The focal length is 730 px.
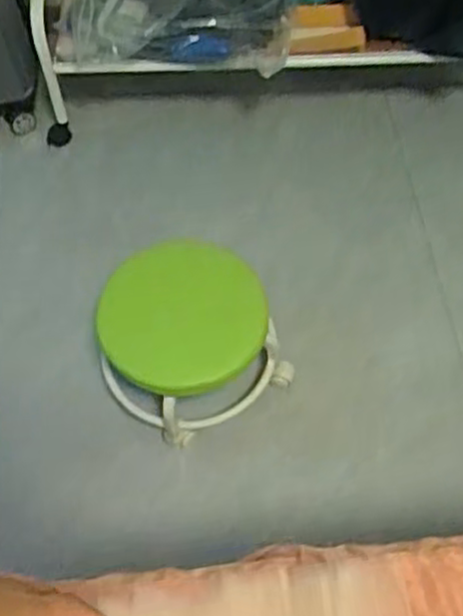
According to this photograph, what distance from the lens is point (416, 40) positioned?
51.37 inches

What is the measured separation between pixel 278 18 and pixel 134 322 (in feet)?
1.936

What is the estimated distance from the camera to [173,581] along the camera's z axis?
1.974ft

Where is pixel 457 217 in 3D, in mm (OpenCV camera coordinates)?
(423, -169, 1391)

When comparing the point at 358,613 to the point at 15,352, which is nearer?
the point at 358,613

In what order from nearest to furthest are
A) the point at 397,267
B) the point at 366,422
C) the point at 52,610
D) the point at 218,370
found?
the point at 52,610, the point at 218,370, the point at 366,422, the point at 397,267

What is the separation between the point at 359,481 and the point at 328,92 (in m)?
0.827

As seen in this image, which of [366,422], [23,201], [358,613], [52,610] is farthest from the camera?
[23,201]

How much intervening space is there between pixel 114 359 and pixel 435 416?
0.532 metres

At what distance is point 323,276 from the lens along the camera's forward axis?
1.367m

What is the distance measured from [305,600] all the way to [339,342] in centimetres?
77.6

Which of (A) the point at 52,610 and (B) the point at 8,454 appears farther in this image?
(B) the point at 8,454

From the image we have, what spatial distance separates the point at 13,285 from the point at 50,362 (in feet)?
0.748

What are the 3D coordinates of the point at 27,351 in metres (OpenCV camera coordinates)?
(-0.406, 0.087, 1.441)

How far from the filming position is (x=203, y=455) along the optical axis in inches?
49.08

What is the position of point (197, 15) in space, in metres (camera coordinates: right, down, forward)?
(-0.059, -0.497, 1.258)

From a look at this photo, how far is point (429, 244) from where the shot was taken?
137.4 centimetres

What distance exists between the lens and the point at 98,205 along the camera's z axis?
150.7cm

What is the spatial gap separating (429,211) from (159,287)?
0.587 metres

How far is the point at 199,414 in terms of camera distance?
1148mm

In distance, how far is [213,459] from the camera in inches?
49.20

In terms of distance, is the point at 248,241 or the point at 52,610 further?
the point at 248,241

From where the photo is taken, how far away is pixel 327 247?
1398 mm
